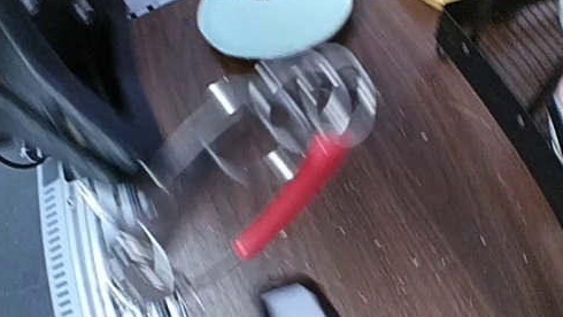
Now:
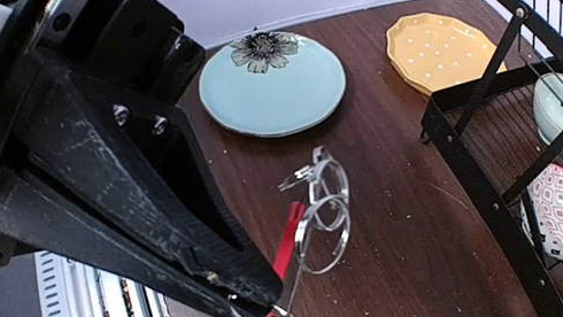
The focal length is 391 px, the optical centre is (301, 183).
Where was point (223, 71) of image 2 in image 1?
[223, 1]
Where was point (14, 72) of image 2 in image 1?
moved
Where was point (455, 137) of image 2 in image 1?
[472, 47]
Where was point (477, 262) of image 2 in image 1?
[503, 187]
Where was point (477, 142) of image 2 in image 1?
[499, 57]
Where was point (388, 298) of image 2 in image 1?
[402, 226]
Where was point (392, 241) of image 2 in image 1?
[406, 164]
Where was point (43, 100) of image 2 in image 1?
moved
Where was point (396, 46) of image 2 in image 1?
out of view
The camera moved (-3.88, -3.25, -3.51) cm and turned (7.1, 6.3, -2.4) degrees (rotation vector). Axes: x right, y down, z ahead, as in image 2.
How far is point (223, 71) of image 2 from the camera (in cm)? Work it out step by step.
Match in image 1: (223, 1)
Lens distortion: too large to triangulate
Estimated depth ≈ 53.1 cm
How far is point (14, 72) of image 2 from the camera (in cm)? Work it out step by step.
Match in image 1: it moved, so can't triangulate
Estimated depth ≈ 7.8 cm
